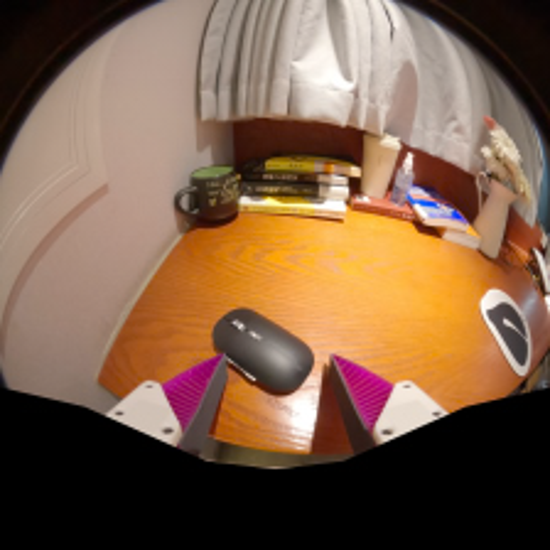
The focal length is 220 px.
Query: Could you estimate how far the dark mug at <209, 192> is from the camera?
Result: Roughly 33.2 cm
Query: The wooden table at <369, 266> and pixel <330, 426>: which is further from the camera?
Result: The wooden table at <369, 266>
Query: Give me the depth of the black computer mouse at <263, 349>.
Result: Roughly 17.5 cm
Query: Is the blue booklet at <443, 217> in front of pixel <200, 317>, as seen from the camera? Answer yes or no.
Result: No
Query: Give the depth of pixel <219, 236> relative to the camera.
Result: Roughly 36.4 cm
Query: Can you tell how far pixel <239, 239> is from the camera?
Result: Roughly 35.7 cm
